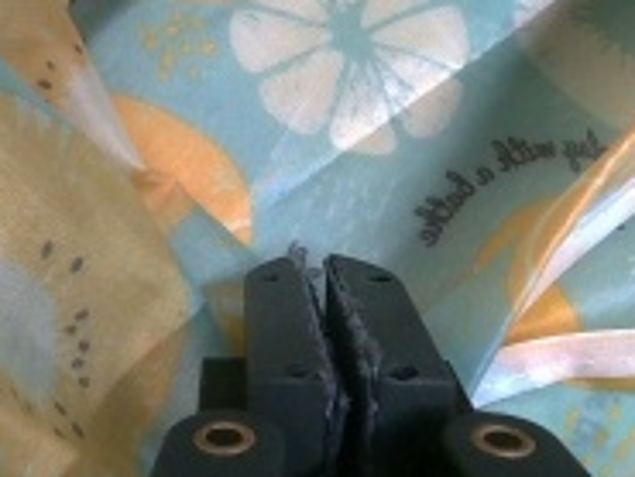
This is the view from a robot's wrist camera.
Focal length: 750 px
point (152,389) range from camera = 8.6 cm.
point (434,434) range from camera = 7.4 cm.
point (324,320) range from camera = 9.5 cm.
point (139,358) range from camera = 8.5 cm.
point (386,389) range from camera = 7.3 cm.
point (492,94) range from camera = 11.5 cm.
